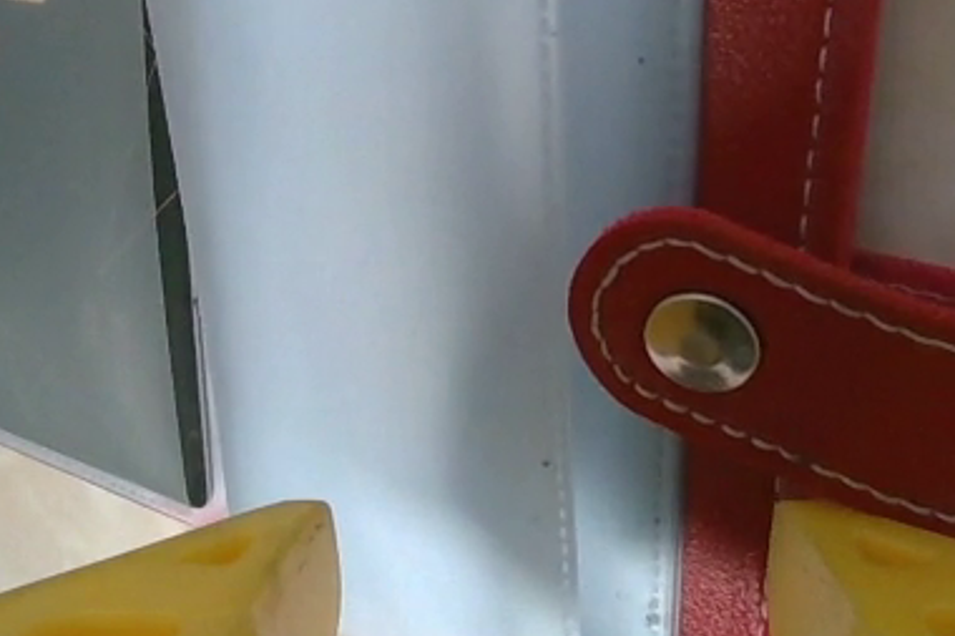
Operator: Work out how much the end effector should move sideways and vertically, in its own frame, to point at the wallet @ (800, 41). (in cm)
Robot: right 2.1 cm, up 4.6 cm
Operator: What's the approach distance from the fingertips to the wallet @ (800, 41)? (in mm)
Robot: about 12 mm
